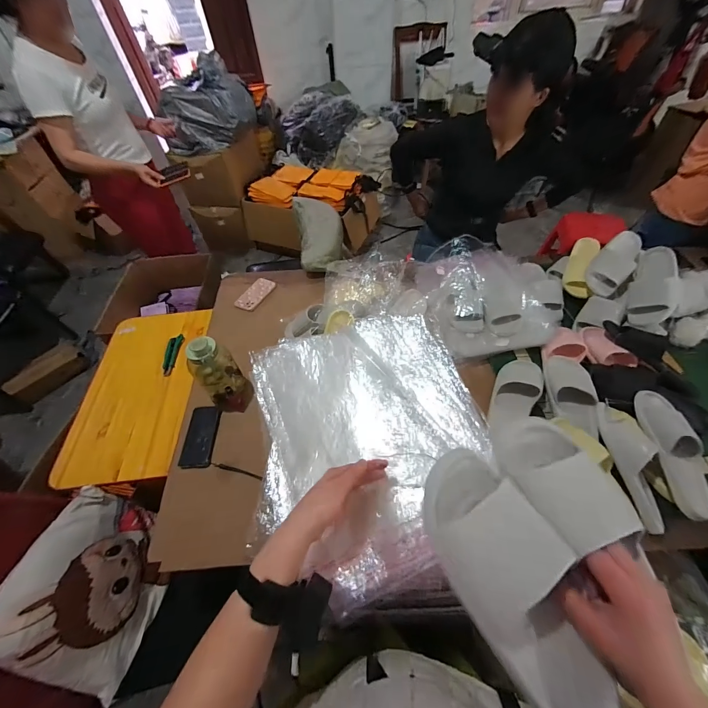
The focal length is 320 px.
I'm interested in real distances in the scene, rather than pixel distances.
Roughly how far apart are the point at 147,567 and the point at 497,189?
1.781m

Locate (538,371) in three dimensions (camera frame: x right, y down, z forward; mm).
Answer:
(527, 50, 905)

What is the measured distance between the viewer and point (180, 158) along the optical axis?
6.809 feet

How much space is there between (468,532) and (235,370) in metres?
0.756

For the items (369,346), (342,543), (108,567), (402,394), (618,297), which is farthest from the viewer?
(618,297)

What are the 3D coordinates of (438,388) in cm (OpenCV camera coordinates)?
(15.6, 6.4, 58.8)

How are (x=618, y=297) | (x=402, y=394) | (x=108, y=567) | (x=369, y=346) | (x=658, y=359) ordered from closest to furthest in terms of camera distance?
1. (x=402, y=394)
2. (x=369, y=346)
3. (x=108, y=567)
4. (x=658, y=359)
5. (x=618, y=297)

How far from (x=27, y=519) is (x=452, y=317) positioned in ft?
3.918

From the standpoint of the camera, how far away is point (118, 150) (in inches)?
55.79

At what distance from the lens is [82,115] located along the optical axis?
1254mm

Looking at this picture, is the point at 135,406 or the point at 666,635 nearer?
the point at 666,635

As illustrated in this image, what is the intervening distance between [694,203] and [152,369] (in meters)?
2.226

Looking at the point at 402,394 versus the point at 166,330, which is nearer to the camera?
the point at 402,394

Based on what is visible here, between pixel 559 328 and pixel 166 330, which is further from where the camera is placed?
pixel 166 330

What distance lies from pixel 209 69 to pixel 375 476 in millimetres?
2789

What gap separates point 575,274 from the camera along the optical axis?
42.89 inches

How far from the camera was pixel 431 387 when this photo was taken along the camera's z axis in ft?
1.938

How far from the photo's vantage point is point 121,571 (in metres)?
0.784

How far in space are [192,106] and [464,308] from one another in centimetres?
223.2

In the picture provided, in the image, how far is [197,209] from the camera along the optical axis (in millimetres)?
2466

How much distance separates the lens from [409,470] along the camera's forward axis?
1.666 feet

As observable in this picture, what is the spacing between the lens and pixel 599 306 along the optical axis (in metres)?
1.011

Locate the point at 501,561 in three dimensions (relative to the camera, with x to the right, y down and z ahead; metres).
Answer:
(0.156, 0.219, 0.334)
